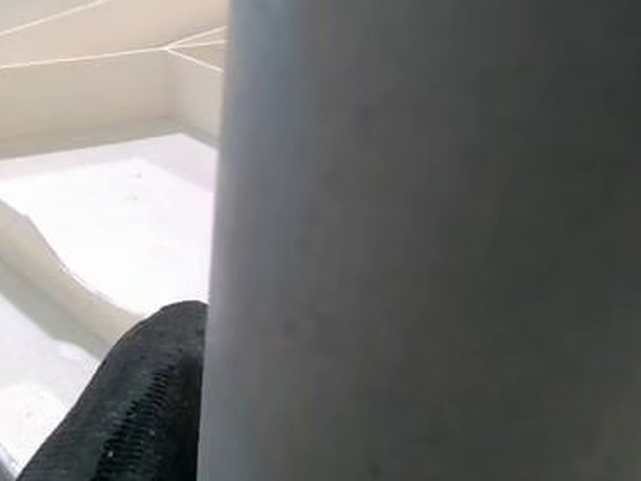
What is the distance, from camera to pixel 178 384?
0.228 ft

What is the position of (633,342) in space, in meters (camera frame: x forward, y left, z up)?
(0.049, -0.021, -0.007)

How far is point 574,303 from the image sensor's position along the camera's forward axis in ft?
0.15

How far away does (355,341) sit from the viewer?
0.05m

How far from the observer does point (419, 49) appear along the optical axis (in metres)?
0.04

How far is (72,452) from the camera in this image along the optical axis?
0.06 metres

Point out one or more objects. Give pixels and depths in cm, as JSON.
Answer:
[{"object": "leg", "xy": [466, 231], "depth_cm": 4.5}]

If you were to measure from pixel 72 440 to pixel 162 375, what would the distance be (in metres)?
0.01

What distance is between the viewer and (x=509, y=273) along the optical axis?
0.151ft

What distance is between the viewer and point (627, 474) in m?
0.06

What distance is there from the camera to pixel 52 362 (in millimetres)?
174

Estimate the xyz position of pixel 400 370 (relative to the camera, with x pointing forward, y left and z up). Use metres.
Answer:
(0.051, -0.006, -0.009)

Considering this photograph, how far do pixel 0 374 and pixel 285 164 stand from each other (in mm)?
148

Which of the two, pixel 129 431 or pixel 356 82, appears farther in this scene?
pixel 129 431
